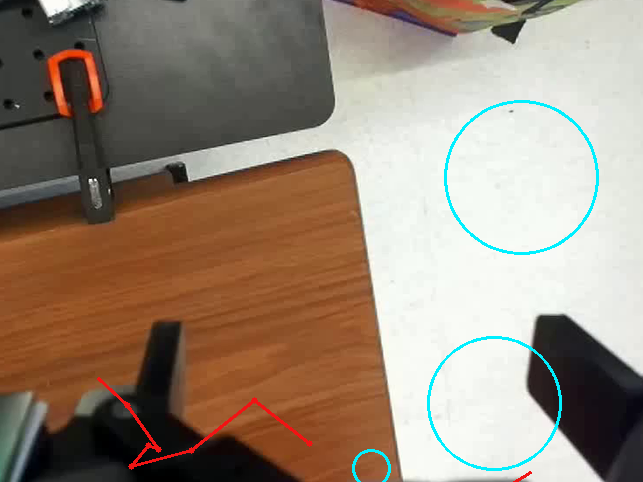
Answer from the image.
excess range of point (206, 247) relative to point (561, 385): 28 cm
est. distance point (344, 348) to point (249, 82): 20 cm
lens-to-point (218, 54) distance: 42 cm
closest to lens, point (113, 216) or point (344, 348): point (113, 216)
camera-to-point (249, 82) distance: 43 cm
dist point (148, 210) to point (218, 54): 11 cm
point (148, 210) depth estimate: 41 cm
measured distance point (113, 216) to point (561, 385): 32 cm
